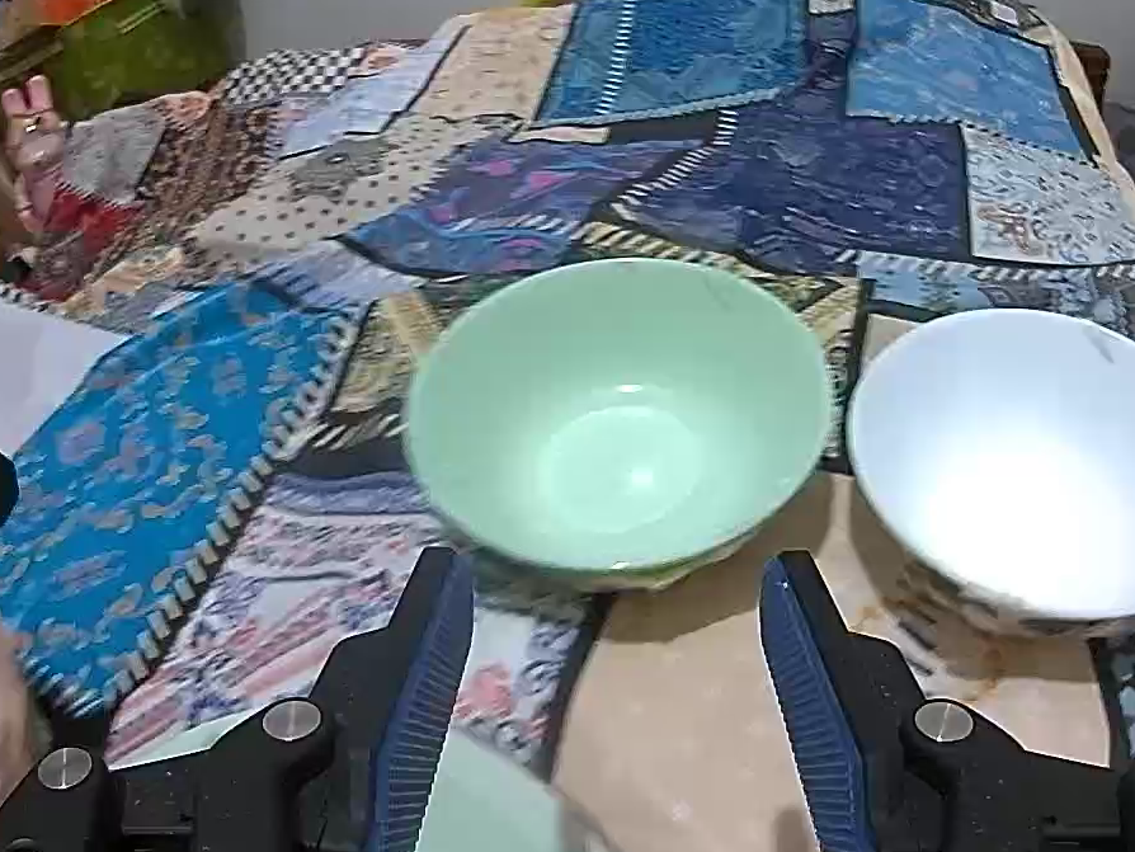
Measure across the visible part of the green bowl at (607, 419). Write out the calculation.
Actual size ~ 14.2 cm
Edges: (406, 420), (830, 420)
Apparent size = 830 - 406 = 424 px
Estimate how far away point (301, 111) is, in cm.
91.5
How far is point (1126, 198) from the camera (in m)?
0.449
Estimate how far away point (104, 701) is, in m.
0.245
